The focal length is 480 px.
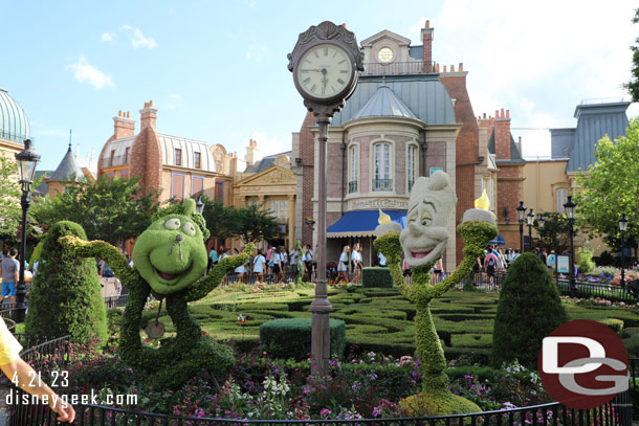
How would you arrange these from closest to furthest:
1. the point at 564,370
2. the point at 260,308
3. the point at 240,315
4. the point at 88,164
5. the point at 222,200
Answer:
the point at 564,370, the point at 240,315, the point at 260,308, the point at 222,200, the point at 88,164

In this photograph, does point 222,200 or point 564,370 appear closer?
point 564,370

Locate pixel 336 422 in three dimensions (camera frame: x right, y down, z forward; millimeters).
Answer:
(105, 1273, 2906)

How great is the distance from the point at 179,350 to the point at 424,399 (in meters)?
2.47

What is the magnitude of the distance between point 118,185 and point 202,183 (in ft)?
47.8

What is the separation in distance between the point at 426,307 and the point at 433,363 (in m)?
0.48

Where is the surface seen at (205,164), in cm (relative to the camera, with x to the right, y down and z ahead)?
(-1014, -430, 4269)

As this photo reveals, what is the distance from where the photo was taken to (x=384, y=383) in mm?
5305

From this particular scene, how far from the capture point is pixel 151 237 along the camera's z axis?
4855mm

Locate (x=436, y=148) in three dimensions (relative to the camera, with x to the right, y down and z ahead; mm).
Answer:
(6084, -3383, 24922)

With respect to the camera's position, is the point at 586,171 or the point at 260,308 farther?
the point at 586,171

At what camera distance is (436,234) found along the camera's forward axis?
420cm

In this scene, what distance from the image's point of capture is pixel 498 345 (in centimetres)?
582

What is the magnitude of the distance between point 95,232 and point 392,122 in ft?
56.9

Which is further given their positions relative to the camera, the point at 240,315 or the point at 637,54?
the point at 637,54

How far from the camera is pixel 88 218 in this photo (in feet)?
86.6

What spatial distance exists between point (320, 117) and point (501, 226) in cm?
3746

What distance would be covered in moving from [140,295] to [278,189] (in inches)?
1409

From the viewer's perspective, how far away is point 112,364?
5.32 metres

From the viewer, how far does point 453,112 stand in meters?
25.6

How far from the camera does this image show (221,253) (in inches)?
918

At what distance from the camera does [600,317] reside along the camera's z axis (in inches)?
383

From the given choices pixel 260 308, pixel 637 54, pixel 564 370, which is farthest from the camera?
pixel 637 54
